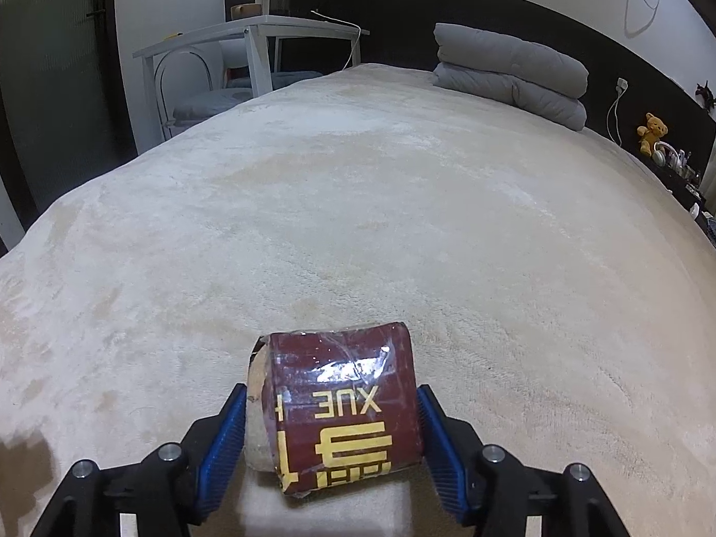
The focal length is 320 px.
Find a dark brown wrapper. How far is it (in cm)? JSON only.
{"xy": [338, 394], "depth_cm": 10.1}
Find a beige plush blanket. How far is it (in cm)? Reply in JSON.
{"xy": [572, 314], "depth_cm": 16.1}
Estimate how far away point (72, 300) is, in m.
0.171
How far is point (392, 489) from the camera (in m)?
0.110
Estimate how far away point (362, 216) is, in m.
0.220
